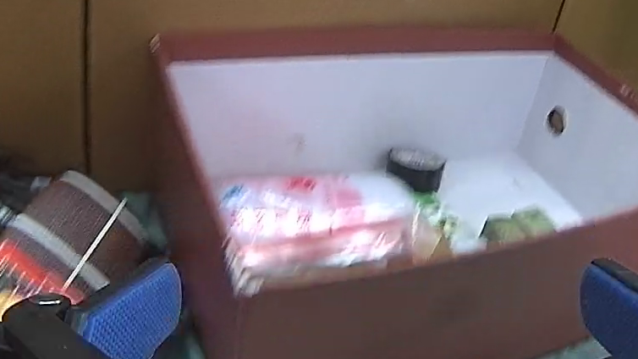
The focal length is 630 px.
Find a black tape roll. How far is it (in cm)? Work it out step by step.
Position in the image: (415, 168)
Endpoints: (385, 164), (442, 177)
Size in the image = sqrt((442 - 385)^2 + (177 - 164)^2) = 58 px
Actual size: about 3.9 cm
Distance = focal length * actual size / size in the image = 630 * 3.9 / 58 = 42.4 cm
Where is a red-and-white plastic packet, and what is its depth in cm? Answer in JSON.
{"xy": [304, 214], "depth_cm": 30.2}
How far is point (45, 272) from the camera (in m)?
0.209
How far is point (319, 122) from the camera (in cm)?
39.2
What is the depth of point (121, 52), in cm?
31.1
